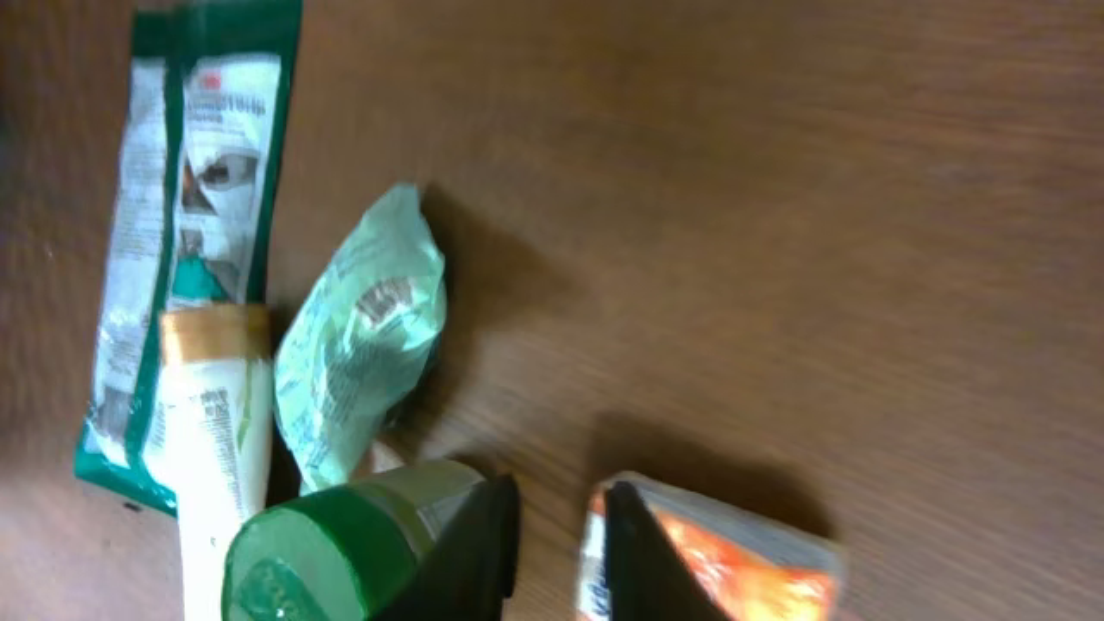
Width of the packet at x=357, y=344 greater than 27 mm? yep
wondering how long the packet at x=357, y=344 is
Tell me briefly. Roughly 114 mm at its longest.
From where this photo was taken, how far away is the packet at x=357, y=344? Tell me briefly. 227 mm.
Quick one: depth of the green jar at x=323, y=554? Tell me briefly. Somewhere near 164 mm.
